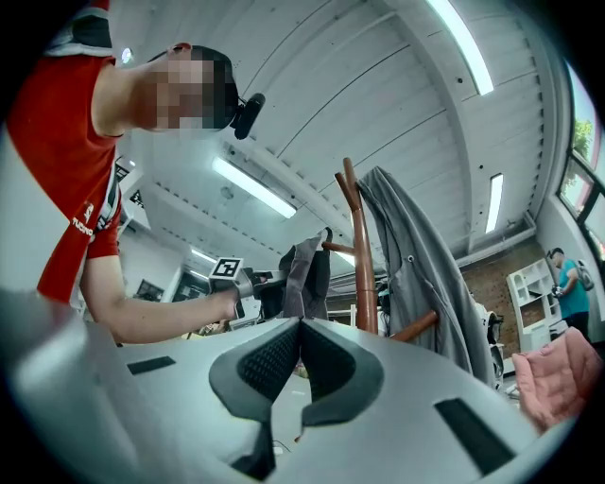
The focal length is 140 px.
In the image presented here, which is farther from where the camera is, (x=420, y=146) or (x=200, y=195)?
(x=200, y=195)

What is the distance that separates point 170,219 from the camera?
9.061 feet

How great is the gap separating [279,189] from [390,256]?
1850 millimetres

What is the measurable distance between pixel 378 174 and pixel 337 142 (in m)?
1.292

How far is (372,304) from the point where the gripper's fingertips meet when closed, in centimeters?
12.5

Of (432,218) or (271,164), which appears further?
(432,218)

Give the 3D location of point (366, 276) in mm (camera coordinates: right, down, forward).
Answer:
(92, 52, 195)

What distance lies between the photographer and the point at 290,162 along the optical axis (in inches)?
59.46

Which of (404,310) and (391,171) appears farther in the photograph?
(391,171)

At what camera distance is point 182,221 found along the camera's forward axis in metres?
2.757

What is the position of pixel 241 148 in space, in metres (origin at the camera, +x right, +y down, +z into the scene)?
(-0.639, -0.957, 1.271)

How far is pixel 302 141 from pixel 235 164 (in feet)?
2.881

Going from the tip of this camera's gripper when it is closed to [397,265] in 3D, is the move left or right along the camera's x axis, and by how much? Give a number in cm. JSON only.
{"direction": "right", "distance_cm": 14.2}

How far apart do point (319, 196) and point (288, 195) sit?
1.364 ft

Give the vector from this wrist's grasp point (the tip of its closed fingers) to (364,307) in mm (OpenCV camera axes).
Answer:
(89, 37, 66)

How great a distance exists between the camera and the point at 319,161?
1.457 metres

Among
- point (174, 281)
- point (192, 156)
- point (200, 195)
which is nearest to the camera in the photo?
point (192, 156)

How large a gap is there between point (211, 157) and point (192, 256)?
4.323m

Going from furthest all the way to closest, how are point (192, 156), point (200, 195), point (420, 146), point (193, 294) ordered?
point (193, 294), point (200, 195), point (192, 156), point (420, 146)

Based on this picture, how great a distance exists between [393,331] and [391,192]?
23.4 centimetres

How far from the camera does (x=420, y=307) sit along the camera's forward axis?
13.9 centimetres

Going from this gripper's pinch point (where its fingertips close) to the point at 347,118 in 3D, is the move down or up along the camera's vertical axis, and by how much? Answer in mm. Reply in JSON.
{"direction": "up", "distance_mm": 1186}

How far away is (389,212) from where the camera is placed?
0.228 meters

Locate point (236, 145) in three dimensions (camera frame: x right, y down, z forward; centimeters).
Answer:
(-68.7, -99.4, 124.4)

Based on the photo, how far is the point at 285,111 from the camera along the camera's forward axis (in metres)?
1.070

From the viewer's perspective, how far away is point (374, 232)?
2240mm

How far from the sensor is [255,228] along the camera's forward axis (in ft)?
8.543
